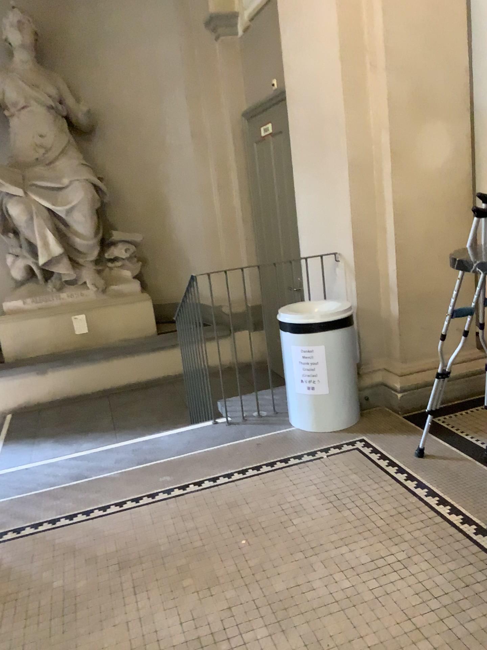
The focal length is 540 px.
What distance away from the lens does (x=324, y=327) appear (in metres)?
3.08

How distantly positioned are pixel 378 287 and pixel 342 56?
1367mm

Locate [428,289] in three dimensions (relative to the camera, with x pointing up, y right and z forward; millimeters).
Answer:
(207, 1133, 3338)

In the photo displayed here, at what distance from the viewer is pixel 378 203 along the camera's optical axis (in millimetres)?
3271

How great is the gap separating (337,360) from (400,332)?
0.49 m

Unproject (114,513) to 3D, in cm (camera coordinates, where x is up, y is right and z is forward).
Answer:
(-92, -63, 264)

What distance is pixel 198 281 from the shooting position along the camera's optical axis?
11.1 ft

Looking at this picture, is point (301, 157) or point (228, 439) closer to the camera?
point (228, 439)

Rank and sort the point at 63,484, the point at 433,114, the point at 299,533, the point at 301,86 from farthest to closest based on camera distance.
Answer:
the point at 301,86 > the point at 433,114 > the point at 63,484 > the point at 299,533

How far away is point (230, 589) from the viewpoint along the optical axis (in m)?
2.01

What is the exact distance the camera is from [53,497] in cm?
283

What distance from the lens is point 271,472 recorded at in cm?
284

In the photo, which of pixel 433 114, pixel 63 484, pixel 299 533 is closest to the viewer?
pixel 299 533

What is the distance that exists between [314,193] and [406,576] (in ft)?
8.00

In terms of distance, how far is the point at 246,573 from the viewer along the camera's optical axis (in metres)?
2.08

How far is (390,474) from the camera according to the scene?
2.65 meters

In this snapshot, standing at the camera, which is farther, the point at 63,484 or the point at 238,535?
the point at 63,484

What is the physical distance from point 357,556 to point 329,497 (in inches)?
17.2

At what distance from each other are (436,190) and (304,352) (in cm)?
127

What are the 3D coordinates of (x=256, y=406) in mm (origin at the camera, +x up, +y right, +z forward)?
(-563, 80, 3678)

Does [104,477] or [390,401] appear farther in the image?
[390,401]

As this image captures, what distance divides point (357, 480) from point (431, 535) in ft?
1.72

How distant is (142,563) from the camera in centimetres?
222
